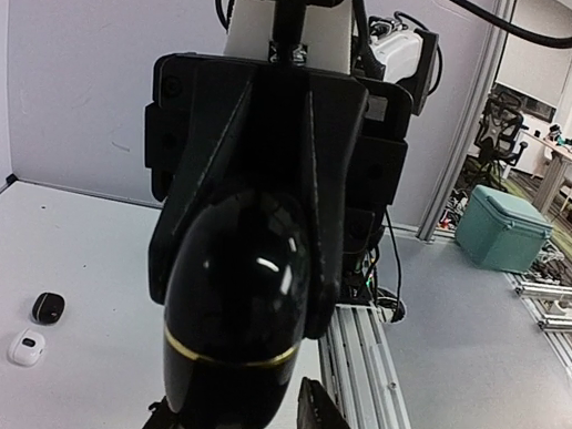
**Any idea how far the spot at (210, 44) is from the spot at (77, 278)? Report lengths in cm. Digits only.**
49.7

**Give the pixel coordinates of the small white case. Don't guess: give "none" if it isn't shown.**
(27, 347)

**Depth to the small black case, please. Report lengths in cm. Digits only. Don't guess: give "none" if it isn't shown.**
45.8

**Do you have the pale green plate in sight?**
No.

